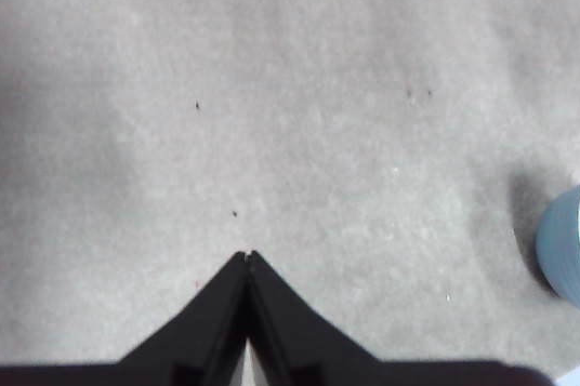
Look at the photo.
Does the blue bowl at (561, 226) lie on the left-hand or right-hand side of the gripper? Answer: right
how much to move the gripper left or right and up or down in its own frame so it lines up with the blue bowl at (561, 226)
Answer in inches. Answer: 9.8 right, 4.3 down
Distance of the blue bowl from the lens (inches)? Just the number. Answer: 15.4
